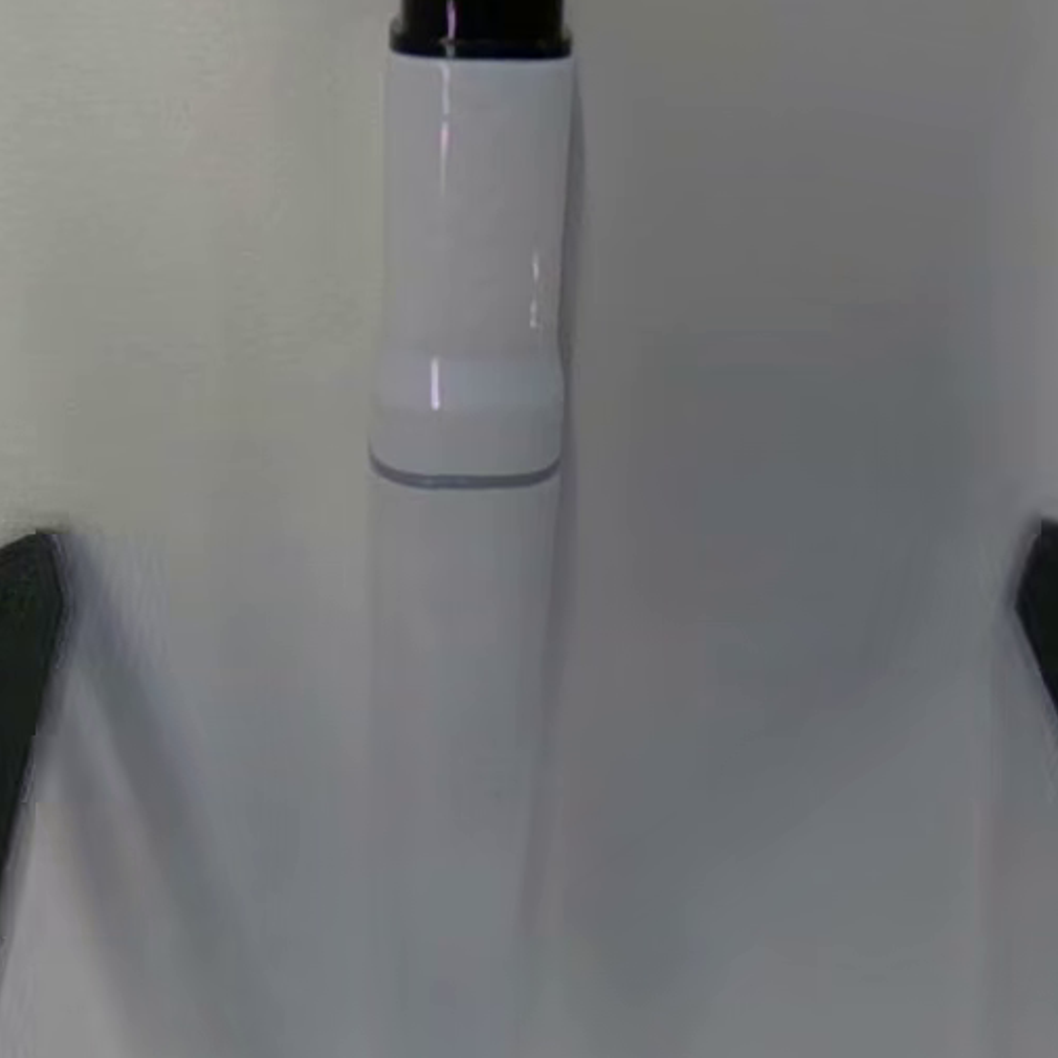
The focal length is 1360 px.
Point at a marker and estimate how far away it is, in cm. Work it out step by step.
Position in the image: (461, 700)
Opposite edges: (373, 631), (551, 637)
Size in the image = sqrt((551 - 373)^2 + (637 - 631)^2) = 178 px
Physical size: about 1.7 cm
Distance from the camera = focal length * physical size / size in the image = 1360 * 1.7 / 178 = 13.0 cm
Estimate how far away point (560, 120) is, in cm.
10.7
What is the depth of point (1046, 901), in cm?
15.7
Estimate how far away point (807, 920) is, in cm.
15.8
